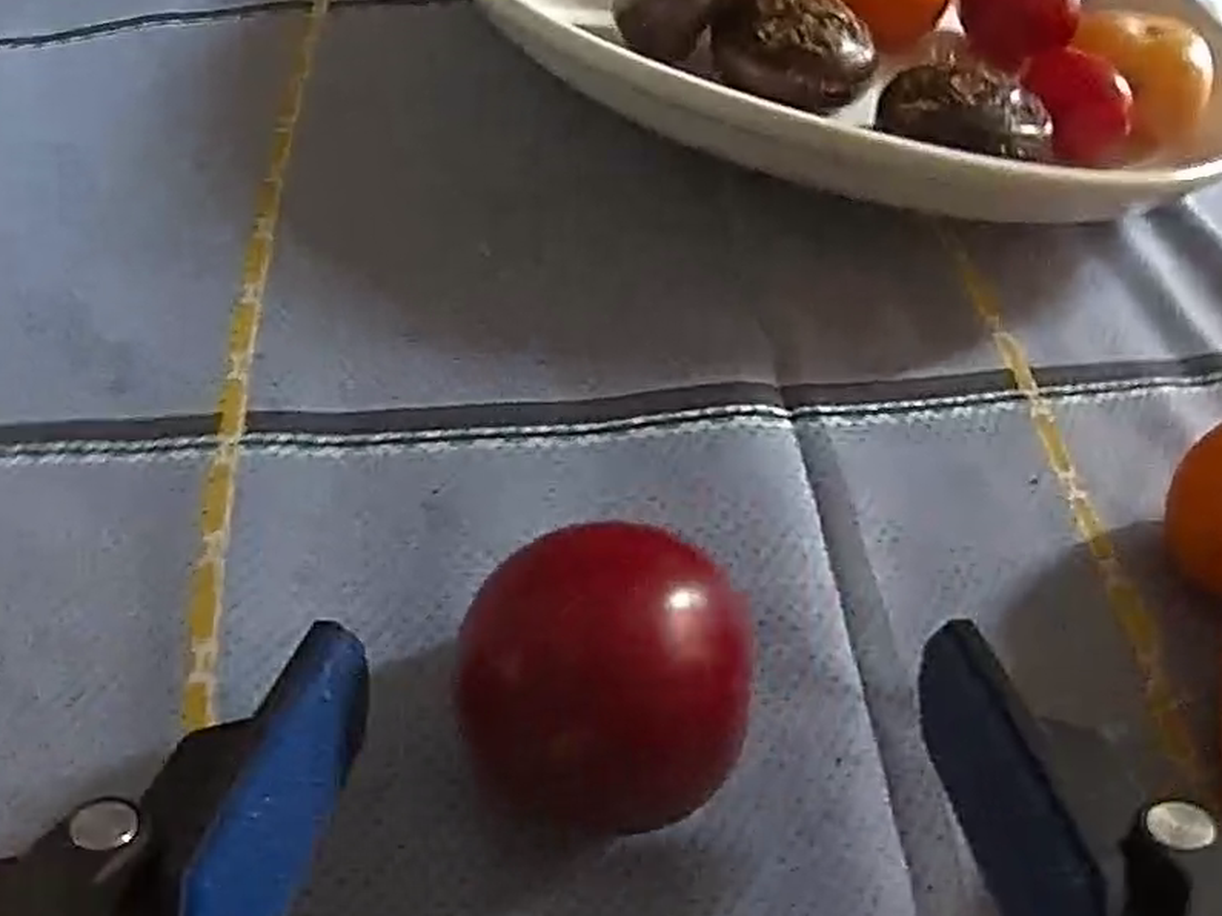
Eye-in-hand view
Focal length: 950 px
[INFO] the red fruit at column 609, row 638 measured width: 0.034 meters
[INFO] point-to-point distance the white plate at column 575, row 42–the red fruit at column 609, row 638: 0.130 meters
